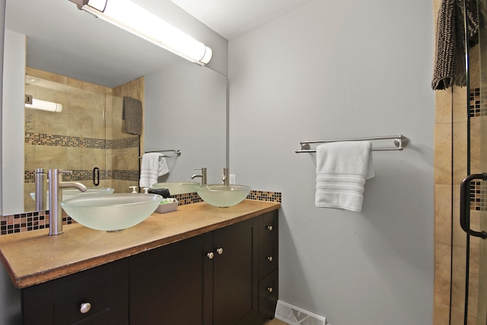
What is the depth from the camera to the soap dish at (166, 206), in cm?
146.8
